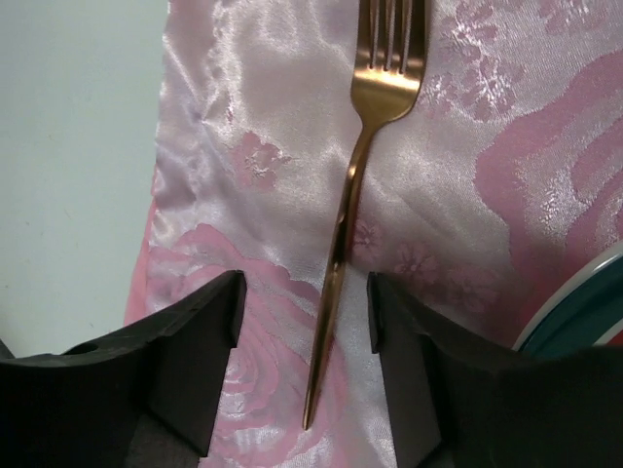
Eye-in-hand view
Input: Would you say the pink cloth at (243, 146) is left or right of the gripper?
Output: left
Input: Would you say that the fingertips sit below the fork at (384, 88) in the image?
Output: yes
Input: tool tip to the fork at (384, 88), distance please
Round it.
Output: 8 cm
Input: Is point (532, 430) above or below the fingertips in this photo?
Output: below
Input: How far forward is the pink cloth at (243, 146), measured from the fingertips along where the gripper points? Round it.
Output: 5 cm
